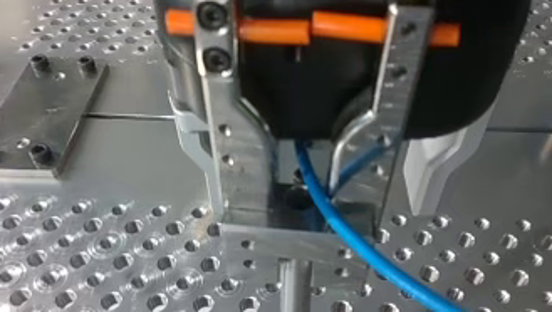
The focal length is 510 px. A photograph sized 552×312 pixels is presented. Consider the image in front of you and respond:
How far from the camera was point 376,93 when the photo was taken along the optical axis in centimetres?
7.9

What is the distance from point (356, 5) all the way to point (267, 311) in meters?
0.17

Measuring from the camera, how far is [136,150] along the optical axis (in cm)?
28.7

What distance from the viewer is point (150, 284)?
228 millimetres

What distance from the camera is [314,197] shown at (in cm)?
9.7

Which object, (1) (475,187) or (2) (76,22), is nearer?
(1) (475,187)

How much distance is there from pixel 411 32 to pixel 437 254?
0.608 feet

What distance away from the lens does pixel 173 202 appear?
0.26 metres

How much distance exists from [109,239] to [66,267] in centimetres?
2.3

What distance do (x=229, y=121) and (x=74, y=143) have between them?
9.06 inches

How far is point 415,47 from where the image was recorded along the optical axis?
0.238 ft

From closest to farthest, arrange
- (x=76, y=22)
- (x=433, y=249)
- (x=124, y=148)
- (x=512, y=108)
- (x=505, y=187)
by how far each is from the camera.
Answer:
1. (x=433, y=249)
2. (x=505, y=187)
3. (x=124, y=148)
4. (x=512, y=108)
5. (x=76, y=22)

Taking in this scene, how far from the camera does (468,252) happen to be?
9.33 inches

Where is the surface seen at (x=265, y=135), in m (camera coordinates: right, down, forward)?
(-0.002, -0.004, 0.088)

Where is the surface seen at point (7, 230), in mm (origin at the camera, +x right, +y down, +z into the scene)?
(-130, 36, 249)

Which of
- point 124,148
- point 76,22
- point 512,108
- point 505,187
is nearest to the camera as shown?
point 505,187

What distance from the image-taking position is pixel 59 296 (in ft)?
0.74

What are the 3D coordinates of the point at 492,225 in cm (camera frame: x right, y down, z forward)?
(10.6, 3.4, 24.7)

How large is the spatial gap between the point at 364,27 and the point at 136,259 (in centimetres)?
19.2

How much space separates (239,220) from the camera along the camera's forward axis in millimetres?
99

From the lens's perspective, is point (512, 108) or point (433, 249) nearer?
point (433, 249)

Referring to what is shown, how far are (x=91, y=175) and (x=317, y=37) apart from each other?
21.9 cm

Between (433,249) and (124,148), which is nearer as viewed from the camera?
(433,249)
